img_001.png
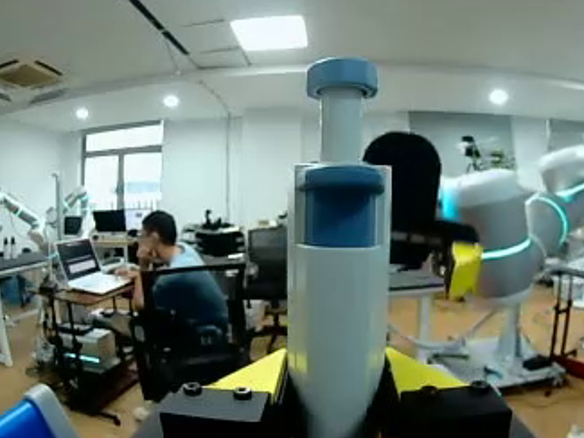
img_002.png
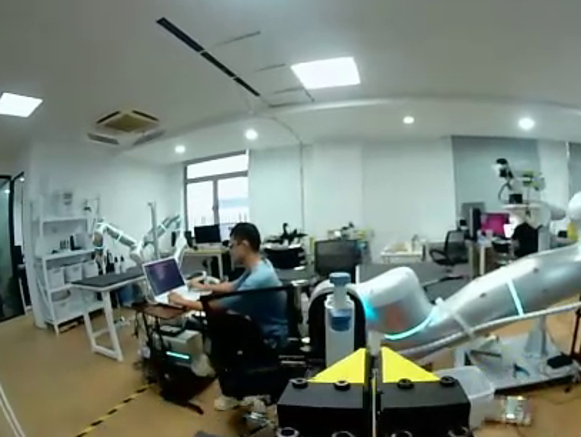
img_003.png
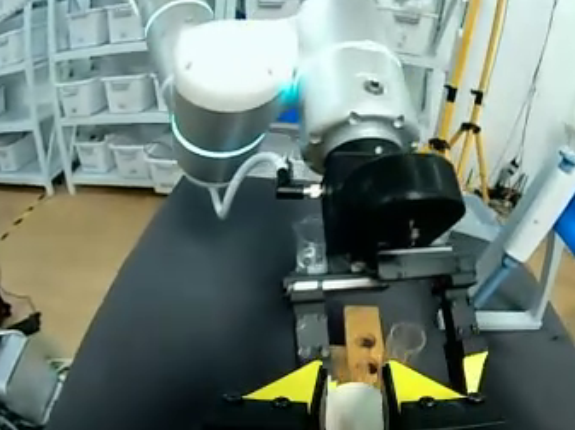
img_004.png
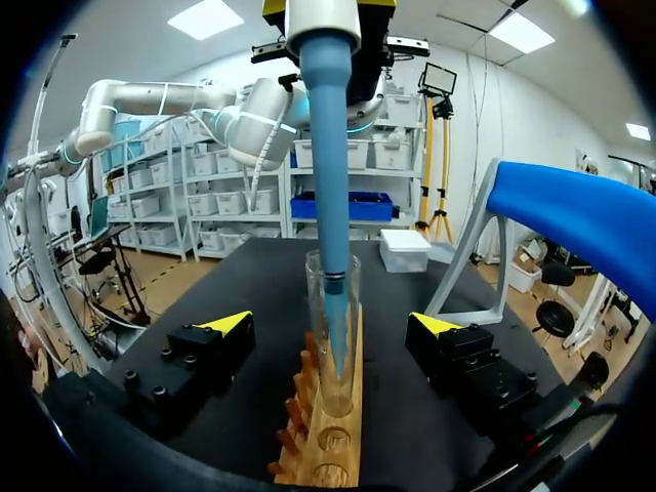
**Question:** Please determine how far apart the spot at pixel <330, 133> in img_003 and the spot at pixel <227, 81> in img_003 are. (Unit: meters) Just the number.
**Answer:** 0.09

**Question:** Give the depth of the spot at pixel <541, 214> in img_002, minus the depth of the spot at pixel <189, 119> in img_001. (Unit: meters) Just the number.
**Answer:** -4.08

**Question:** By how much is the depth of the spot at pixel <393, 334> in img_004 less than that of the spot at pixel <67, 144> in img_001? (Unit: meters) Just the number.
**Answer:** 5.35

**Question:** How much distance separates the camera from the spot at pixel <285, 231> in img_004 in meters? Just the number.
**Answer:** 1.91

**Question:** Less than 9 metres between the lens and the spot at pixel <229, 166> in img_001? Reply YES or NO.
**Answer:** YES

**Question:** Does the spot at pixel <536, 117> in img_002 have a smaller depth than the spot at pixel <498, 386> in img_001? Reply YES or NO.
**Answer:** NO

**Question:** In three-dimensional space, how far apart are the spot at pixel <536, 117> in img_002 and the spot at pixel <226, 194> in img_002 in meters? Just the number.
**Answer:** 5.43

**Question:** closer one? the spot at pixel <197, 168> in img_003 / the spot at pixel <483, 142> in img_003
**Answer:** spot at pixel <197, 168> in img_003

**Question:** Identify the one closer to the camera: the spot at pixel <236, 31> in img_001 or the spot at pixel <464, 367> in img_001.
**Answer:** spot at pixel <464, 367> in img_001

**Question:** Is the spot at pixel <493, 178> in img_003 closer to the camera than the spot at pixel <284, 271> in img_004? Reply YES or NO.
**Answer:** NO

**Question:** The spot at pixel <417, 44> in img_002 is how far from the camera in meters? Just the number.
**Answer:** 2.12

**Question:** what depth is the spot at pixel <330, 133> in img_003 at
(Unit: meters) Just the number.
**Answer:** 0.26

